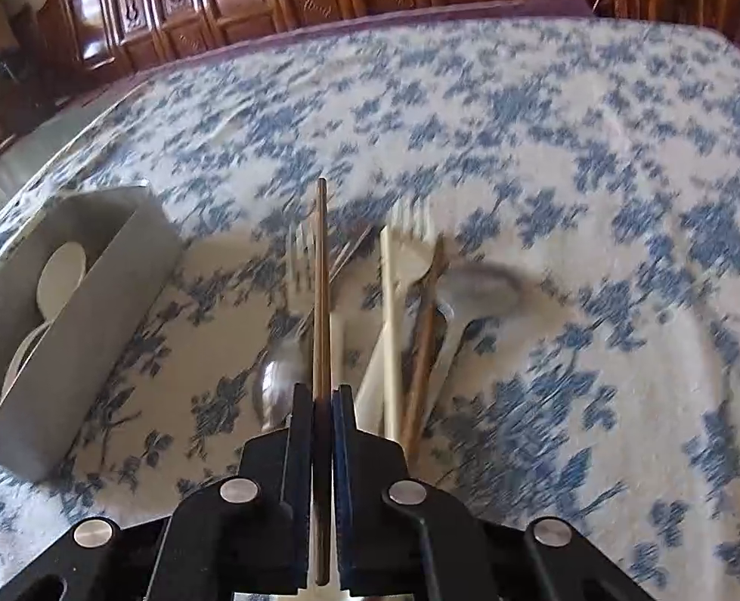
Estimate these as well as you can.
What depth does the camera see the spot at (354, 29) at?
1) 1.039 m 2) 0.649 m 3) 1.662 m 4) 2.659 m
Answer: 1
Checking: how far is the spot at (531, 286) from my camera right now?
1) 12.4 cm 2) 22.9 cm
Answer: 2
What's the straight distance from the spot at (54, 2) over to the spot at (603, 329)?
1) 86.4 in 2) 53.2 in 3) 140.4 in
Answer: 1
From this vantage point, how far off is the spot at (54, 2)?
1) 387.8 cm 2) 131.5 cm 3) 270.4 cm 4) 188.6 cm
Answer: 2
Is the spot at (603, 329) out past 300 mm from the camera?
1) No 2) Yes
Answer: 1
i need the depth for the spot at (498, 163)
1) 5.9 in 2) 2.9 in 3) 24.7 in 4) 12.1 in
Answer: 4
